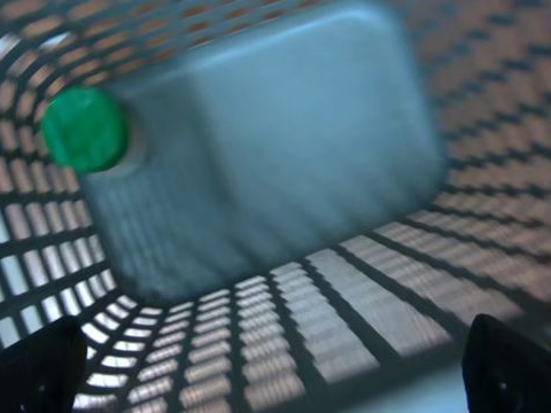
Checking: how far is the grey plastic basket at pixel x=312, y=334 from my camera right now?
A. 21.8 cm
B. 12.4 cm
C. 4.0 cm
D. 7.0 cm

A

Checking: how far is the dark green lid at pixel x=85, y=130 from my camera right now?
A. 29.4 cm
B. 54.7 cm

A

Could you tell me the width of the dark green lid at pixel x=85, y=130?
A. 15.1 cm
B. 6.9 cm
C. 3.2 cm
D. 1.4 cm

B

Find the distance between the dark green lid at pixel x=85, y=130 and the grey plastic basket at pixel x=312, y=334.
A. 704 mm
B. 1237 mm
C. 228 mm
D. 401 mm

C

